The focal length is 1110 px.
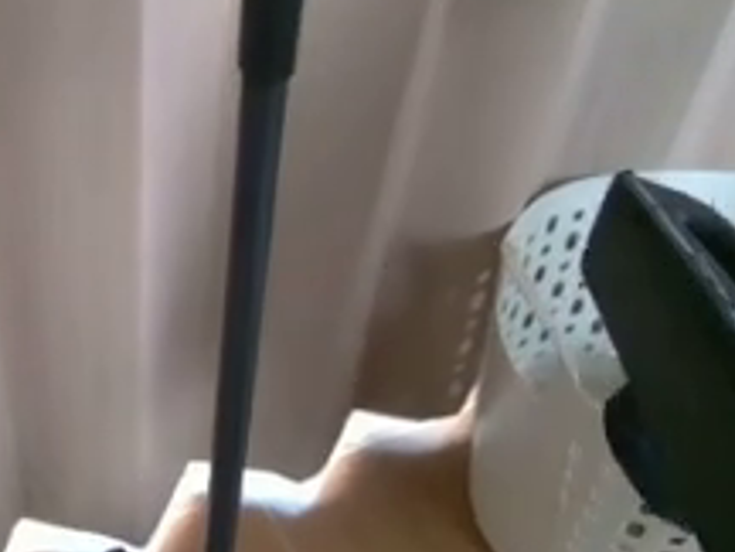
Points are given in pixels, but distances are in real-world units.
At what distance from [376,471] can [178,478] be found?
0.236 meters

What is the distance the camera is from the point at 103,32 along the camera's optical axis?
2.261ft

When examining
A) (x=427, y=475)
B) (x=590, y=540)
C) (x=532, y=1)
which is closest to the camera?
(x=532, y=1)

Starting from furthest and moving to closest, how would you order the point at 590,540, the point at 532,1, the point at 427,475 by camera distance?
the point at 427,475 → the point at 590,540 → the point at 532,1

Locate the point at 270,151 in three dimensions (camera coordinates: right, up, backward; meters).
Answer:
(-0.048, 0.061, -0.547)

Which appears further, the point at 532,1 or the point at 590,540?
the point at 590,540

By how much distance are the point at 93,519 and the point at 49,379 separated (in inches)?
8.46

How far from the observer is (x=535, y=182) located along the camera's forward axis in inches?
43.45

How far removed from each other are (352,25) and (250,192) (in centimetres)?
30.2

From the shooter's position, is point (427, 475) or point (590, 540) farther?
point (427, 475)

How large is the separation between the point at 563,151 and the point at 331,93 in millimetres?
311

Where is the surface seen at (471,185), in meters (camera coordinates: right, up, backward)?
(0.088, 0.084, -1.071)

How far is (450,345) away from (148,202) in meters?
0.513

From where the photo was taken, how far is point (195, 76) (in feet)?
2.498

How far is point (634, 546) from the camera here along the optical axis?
1.055m

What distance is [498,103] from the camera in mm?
1001

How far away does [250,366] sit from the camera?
652 millimetres

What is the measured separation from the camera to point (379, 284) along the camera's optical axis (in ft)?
3.779

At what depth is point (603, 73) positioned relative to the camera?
104.8 cm

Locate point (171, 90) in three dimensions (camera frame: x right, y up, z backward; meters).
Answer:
(-0.133, 0.127, -0.748)

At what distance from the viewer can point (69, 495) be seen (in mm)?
1072

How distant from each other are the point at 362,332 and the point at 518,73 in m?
0.284
